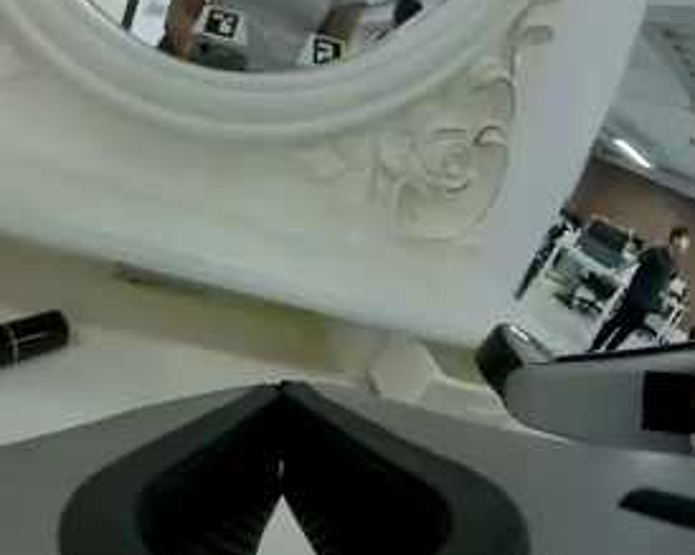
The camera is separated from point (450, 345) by 30.0 cm.
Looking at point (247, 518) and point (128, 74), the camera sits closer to point (247, 518).
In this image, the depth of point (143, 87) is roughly 22.2 cm.
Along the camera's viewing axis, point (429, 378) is 25.2 cm out.
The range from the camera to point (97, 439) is 7.4 cm.
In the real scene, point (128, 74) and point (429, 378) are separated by 29.1 cm, point to point.
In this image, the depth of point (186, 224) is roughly 23.7 cm.
